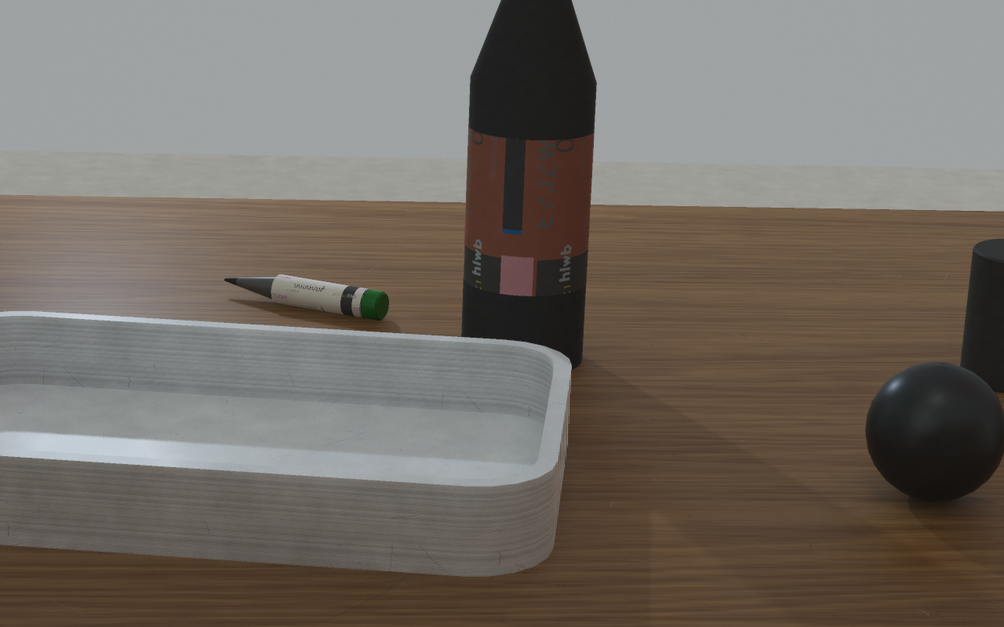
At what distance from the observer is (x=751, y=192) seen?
5.347 metres

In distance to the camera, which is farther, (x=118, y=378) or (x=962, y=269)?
(x=962, y=269)

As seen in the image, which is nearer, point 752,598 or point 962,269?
point 752,598

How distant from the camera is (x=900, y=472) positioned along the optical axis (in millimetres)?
795

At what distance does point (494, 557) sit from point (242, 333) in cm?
21.4

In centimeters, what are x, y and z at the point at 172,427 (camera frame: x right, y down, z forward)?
(-14.2, 4.9, 85.4)

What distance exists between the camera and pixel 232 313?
103.1 cm

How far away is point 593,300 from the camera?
1.079m

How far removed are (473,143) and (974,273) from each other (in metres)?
0.250

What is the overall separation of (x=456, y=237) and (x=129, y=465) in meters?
0.501

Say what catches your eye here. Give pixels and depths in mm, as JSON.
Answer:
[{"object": "marker", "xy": [318, 295], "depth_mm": 1032}]

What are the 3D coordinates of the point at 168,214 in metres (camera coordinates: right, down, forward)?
(-0.207, -0.061, 1.227)

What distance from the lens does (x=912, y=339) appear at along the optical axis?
103.2 cm

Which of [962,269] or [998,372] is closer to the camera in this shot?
[998,372]

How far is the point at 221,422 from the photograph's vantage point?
2.830 ft

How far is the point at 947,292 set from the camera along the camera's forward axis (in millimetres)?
1123

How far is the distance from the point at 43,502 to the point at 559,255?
0.988 feet

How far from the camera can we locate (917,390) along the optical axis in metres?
0.791
